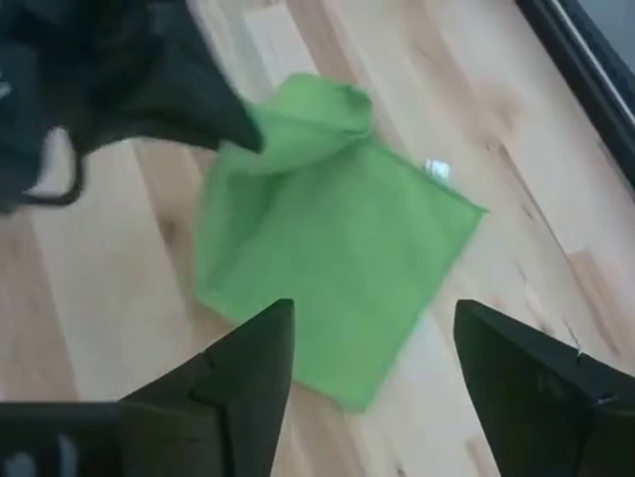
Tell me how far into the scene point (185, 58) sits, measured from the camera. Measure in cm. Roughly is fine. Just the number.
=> 17
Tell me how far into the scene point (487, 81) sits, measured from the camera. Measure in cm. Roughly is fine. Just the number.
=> 40
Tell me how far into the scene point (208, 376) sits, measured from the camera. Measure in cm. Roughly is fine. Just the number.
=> 7
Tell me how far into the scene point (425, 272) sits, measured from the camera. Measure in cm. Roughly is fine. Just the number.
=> 35
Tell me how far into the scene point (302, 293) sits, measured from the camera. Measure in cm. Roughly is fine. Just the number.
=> 33
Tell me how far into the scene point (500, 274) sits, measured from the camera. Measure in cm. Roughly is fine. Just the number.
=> 35
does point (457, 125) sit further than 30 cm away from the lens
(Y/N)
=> Y
